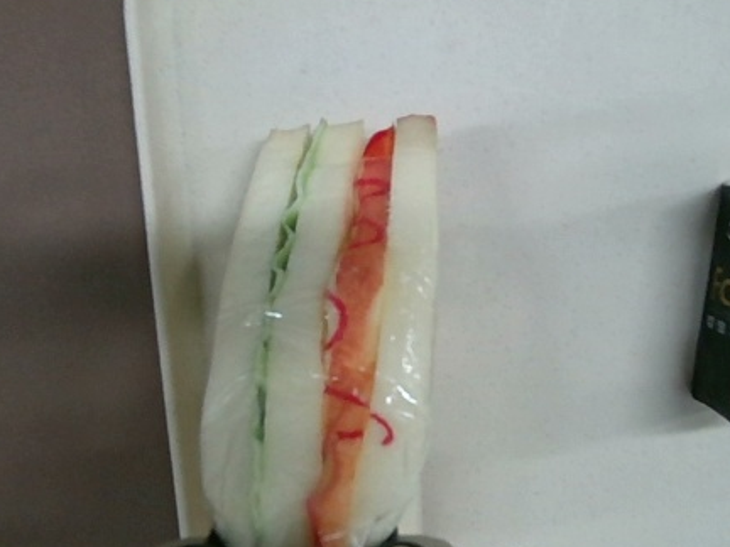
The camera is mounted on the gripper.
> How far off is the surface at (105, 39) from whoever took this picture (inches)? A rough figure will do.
8 in.
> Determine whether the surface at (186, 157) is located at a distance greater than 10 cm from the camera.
Yes.
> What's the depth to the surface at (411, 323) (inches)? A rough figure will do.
5 in.
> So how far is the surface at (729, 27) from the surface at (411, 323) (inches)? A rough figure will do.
6 in.
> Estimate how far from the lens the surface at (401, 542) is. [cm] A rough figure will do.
12 cm.
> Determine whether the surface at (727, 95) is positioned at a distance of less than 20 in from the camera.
Yes.
